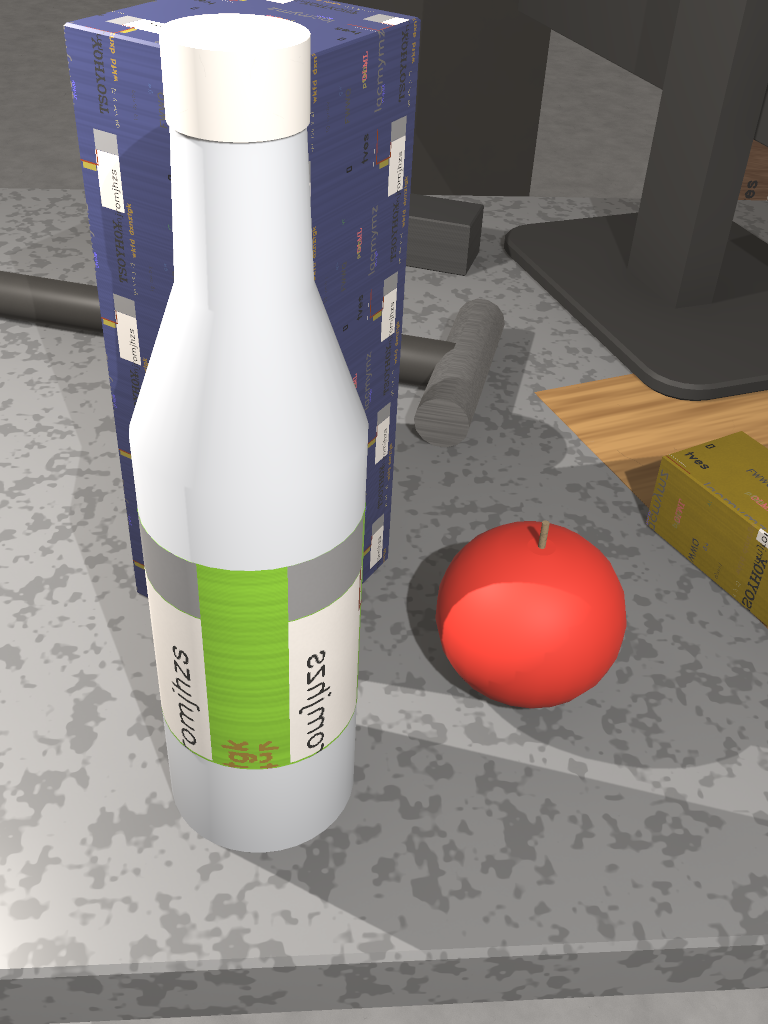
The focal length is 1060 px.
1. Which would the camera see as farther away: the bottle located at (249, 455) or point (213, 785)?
Point (213, 785).
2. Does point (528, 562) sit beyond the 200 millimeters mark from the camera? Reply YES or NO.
YES.
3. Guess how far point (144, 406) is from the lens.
252 millimeters.
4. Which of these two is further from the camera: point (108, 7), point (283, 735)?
Point (108, 7).
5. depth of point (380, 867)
326 millimeters.
